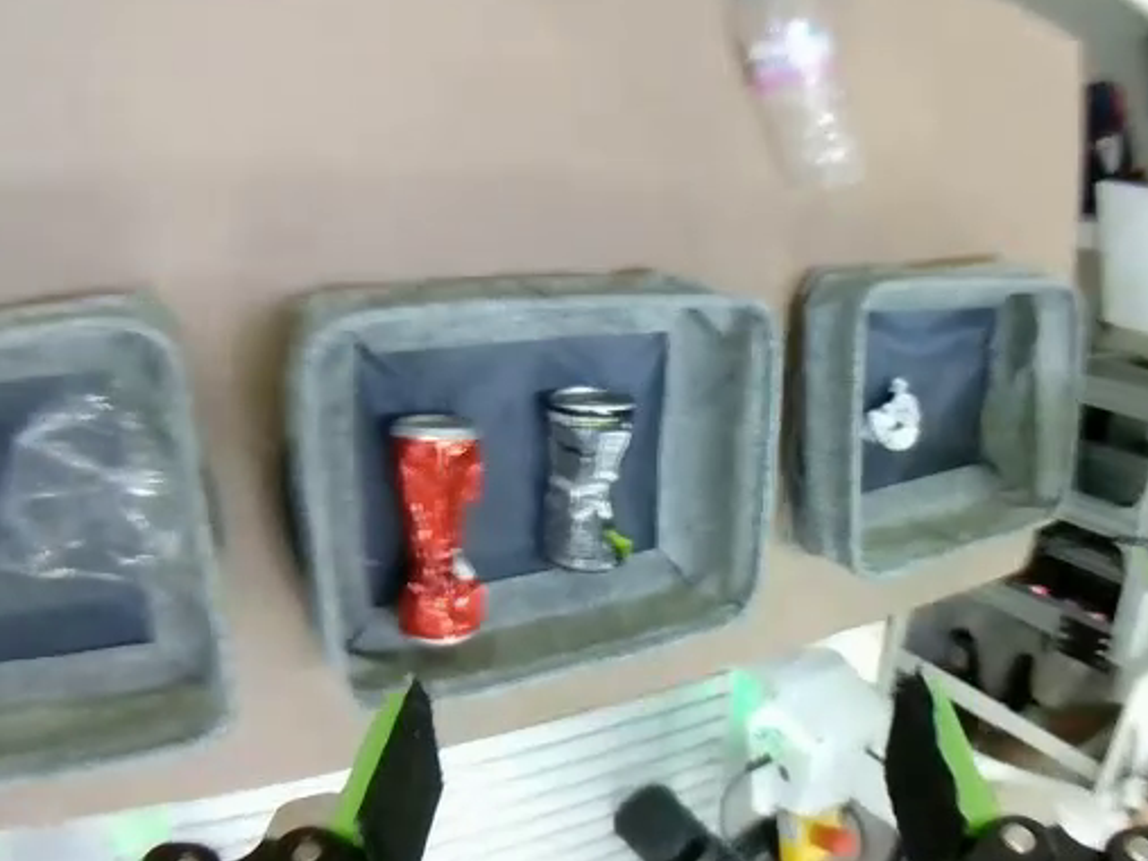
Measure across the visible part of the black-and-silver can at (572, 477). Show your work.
Actual size ~ 4.2 cm
Edges: (549, 477), (617, 478)
Size in pixels = sqrt((617 - 549)**2 + (478 - 477)**2) = 68 px
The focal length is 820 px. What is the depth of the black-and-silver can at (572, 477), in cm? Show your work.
Distance from the camera = focal length * actual size / size in pixels = 820 * 4.2 / 68 = 50.6 cm
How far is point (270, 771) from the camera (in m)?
0.488
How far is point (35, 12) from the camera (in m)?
0.294
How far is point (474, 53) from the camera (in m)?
0.423
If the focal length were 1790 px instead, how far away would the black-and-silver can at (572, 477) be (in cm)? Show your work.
Distance from the camera = focal length * actual size / size in pixels = 1790 * 4.2 / 68 = 110.6 cm
